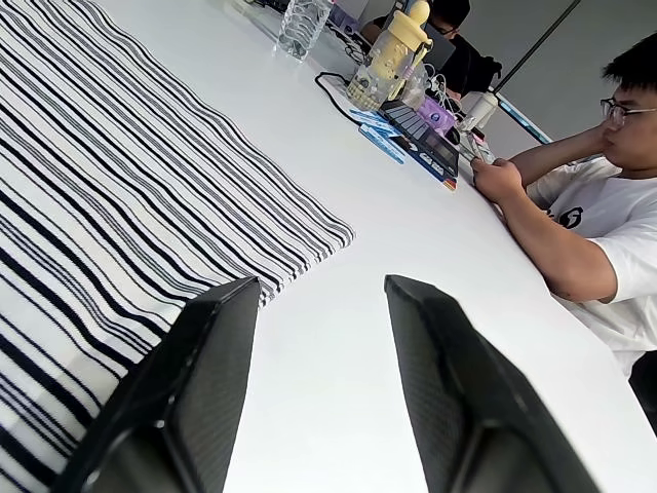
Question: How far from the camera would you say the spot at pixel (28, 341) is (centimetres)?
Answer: The spot at pixel (28, 341) sits about 11.4 cm away.

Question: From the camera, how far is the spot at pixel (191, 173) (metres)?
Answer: 0.226 m from the camera.

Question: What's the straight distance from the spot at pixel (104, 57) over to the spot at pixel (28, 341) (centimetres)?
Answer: I get 25.6 cm.

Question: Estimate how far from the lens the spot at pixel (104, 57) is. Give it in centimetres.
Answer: 25.5 cm.

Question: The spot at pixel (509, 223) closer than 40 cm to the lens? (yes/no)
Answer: no

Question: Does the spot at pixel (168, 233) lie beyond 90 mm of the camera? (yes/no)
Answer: yes

